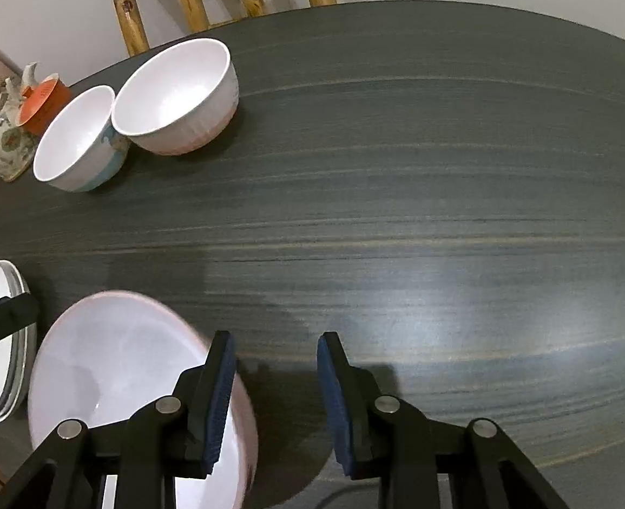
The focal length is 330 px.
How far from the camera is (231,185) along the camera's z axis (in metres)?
0.25

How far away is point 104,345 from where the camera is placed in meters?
0.16

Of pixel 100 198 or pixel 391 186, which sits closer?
pixel 391 186

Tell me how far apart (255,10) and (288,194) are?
0.37 metres

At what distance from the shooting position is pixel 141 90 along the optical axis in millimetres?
249

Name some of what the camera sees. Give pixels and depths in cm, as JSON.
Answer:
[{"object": "pink-rimmed bowl", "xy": [124, 387], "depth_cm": 17.1}]

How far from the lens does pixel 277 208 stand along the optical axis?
23.6 centimetres

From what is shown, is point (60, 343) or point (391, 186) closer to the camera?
point (60, 343)

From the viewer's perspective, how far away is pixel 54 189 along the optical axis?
1.002ft

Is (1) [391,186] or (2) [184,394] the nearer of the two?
(2) [184,394]

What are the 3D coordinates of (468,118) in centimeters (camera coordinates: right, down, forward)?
(12.8, -10.8, 23.2)

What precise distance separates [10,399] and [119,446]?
0.874ft

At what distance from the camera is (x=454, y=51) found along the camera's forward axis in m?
0.26

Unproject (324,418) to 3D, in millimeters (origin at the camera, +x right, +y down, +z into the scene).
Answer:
(9, 98, 183)

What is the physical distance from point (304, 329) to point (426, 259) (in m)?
0.09

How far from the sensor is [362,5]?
1.008ft

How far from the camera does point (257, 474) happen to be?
17.6cm

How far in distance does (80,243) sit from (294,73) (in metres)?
0.26
